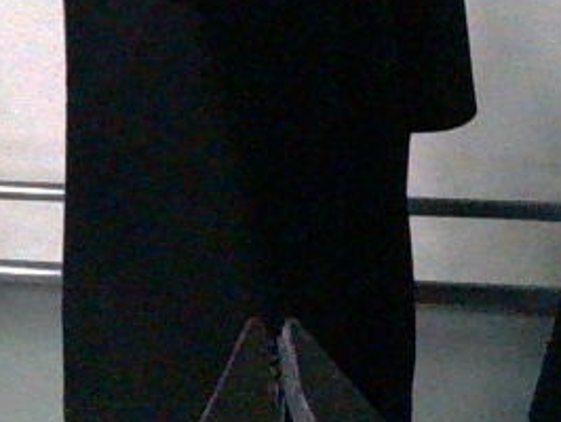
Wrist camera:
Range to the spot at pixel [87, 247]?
13.9 in

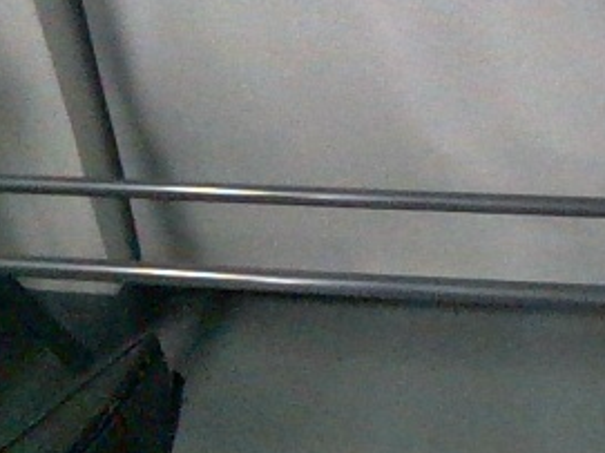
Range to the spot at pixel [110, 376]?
3.8 in

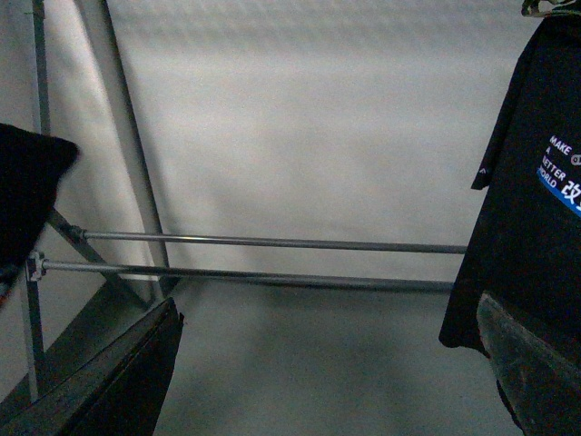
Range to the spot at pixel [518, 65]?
24.8 in

